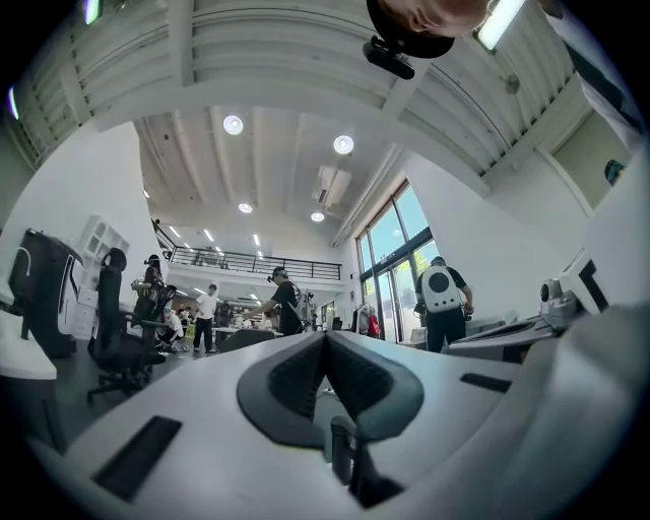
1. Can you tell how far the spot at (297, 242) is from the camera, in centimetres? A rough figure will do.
around 659 centimetres
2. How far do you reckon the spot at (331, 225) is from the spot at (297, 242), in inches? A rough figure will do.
around 76 inches
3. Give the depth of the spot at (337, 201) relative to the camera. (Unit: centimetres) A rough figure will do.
around 545 centimetres
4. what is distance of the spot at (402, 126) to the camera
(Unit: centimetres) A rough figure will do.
around 105 centimetres
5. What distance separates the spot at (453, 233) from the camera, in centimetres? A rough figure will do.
around 217 centimetres
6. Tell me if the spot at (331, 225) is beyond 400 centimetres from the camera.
yes
